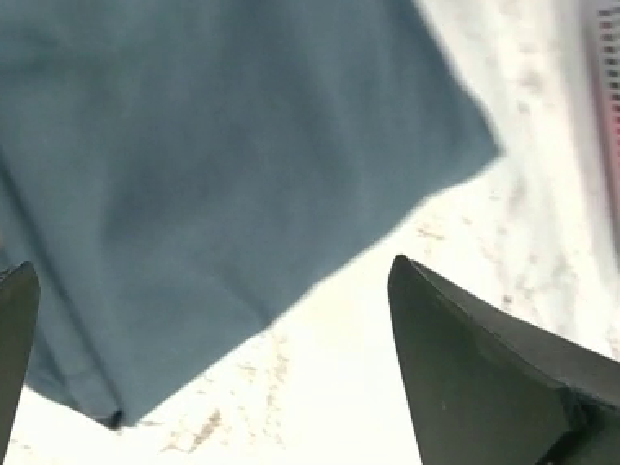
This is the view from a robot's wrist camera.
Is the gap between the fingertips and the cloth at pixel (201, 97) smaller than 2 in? No.
